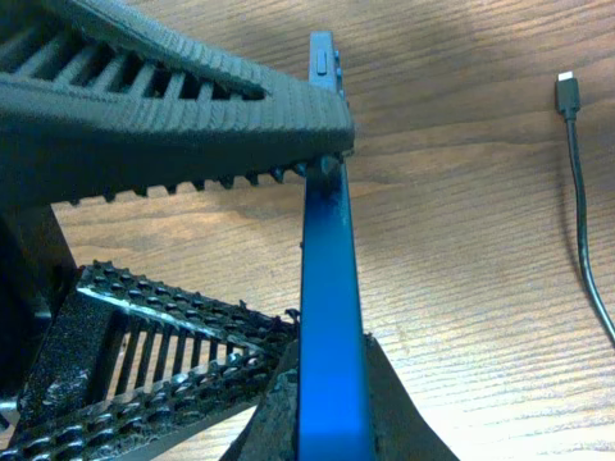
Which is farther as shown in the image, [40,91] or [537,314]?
[537,314]

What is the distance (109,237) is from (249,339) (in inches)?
8.45

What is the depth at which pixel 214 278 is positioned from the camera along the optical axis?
10.94 inches

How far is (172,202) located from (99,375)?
0.632ft

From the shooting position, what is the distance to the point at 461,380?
0.237 meters

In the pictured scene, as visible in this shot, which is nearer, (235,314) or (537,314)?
(235,314)

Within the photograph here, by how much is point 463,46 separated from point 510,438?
0.815 feet

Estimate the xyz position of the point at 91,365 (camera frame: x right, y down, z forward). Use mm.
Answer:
(-59, 37, 115)

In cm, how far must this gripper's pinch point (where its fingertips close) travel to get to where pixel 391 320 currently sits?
16.5

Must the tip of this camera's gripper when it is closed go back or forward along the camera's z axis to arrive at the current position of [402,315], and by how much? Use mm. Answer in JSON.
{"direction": "forward", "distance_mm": 155}

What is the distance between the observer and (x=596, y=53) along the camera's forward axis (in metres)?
0.262

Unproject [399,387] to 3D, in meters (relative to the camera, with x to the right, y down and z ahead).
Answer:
(0.016, 0.028, 0.073)

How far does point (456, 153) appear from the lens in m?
0.265

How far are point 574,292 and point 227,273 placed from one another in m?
0.213

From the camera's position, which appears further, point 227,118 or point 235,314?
point 235,314

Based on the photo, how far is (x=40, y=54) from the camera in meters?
0.066

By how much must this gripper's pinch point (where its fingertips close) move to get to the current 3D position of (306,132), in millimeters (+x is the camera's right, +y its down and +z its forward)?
(-4, -50, -28)

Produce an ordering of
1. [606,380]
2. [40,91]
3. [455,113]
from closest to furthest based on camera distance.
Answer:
[40,91], [606,380], [455,113]

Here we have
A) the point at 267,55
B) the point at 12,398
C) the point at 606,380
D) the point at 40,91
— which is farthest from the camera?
the point at 267,55

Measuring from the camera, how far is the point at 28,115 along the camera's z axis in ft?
0.149

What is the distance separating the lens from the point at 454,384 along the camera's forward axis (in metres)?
0.237

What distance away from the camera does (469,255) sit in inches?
9.86

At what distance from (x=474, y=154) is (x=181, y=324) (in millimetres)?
214

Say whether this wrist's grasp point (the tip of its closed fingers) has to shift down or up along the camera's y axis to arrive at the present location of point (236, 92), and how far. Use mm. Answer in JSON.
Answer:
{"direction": "up", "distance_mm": 58}

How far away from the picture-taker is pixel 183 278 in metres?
0.282

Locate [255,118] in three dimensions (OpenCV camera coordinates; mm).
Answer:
(-8, -17, 64)

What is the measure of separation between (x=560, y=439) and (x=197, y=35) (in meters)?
0.361
